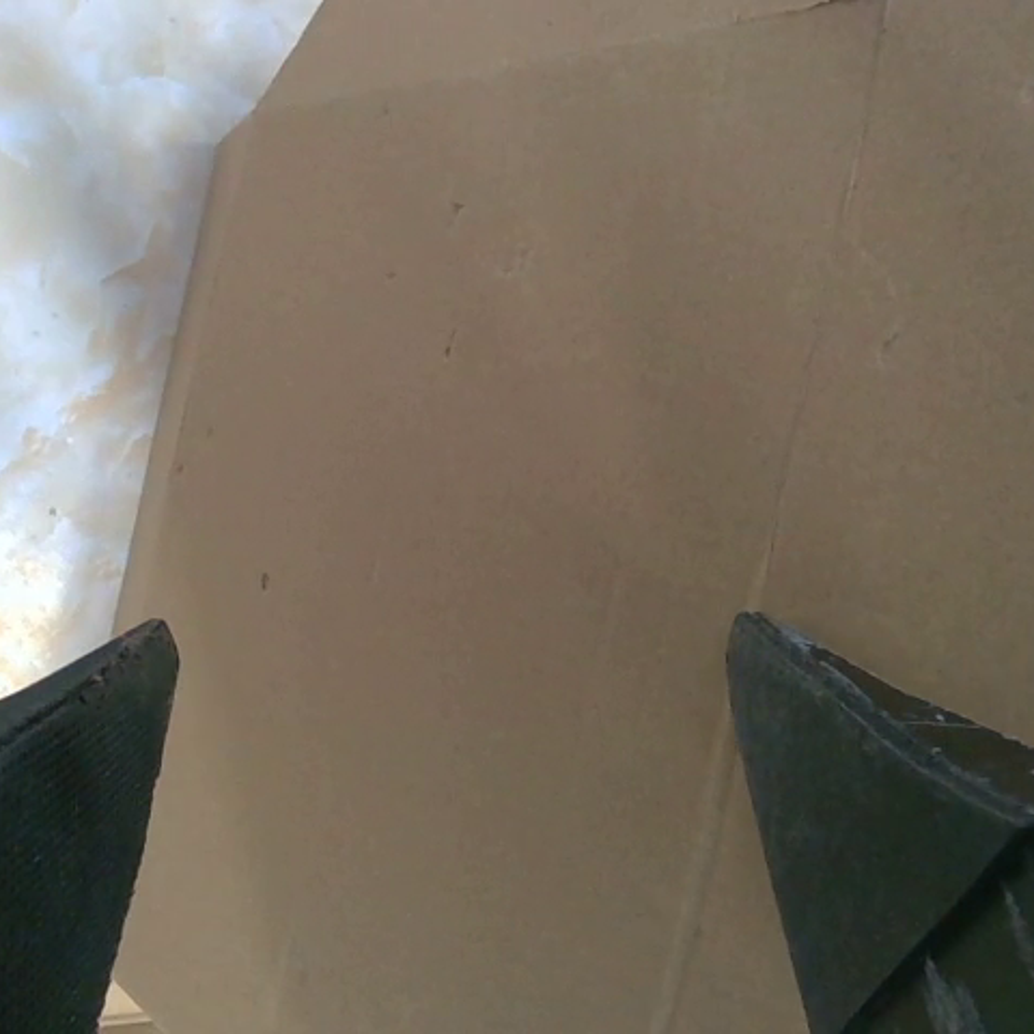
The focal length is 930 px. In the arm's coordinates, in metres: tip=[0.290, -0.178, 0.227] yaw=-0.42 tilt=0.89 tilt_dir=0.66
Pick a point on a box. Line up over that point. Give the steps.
Box: at (729, 306)
Going straight down, the gripper lands at: (217, 538)
Error right in the picture ≈ 0.046 m
Error up in the picture ≈ 0.053 m
Picture right, in the arm's axes = (cos(yaw), sin(yaw)) = (cos(-0.42), sin(-0.42)) = (0.913, -0.408)
Picture up, in the arm's axes = (-sin(yaw), cos(yaw)) = (0.408, 0.913)
Move = error right × picture right + error up × picture up = 0.046 × (0.913, -0.408) + 0.053 × (0.408, 0.913) = (0.064, 0.030) m
Target = tip + move = (0.290, -0.178) + (0.064, 0.030) = (0.354, -0.148) m
Distance to move = √(0.064² + 0.030²) = 0.071 m
Lined up before moving (within 0.02 m)? 0.071 ≥ 0.02, so no
